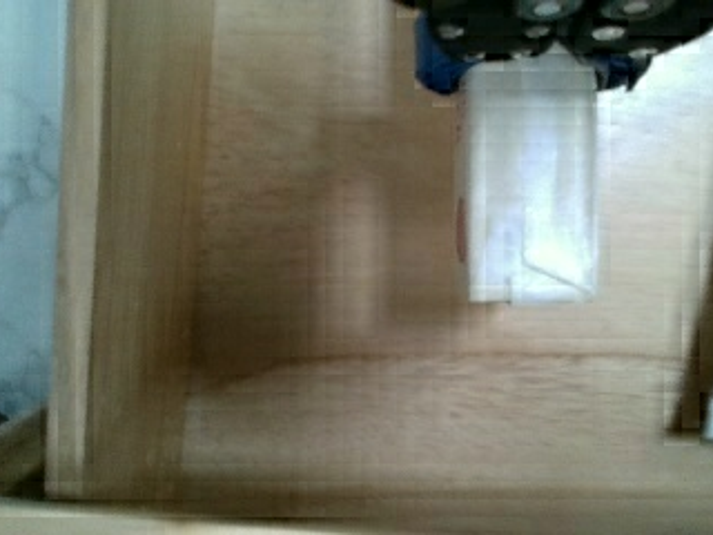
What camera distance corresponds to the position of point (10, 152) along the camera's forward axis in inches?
10.33

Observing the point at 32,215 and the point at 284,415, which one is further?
the point at 32,215

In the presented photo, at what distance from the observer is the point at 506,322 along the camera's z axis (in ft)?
0.762

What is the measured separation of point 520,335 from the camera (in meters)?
0.233

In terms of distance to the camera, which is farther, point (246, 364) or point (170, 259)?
point (246, 364)

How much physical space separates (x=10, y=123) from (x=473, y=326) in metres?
0.186

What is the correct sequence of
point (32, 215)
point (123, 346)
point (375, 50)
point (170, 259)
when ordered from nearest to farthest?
point (123, 346) < point (170, 259) < point (375, 50) < point (32, 215)

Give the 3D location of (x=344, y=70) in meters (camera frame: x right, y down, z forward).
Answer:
(-0.004, -0.064, 0.224)

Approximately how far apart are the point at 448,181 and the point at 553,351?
6.8 cm

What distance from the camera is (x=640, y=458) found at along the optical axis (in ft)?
0.772

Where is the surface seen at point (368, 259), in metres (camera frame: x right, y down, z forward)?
(0.004, -0.003, 0.231)

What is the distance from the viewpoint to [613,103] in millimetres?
222

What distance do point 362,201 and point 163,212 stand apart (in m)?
0.067

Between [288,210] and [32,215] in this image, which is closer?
[288,210]

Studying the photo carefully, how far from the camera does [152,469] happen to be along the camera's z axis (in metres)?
0.207

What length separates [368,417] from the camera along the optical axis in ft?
0.778

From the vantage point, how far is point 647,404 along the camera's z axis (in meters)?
0.233

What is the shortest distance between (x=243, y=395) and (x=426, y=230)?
0.275ft

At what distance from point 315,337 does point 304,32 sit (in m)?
0.101

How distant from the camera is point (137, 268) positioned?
17.4 cm

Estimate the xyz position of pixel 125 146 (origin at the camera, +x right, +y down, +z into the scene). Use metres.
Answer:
(-0.052, -0.028, 0.158)

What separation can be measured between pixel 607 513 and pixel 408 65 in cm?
16.7

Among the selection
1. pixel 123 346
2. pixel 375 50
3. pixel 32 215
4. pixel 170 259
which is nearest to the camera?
pixel 123 346
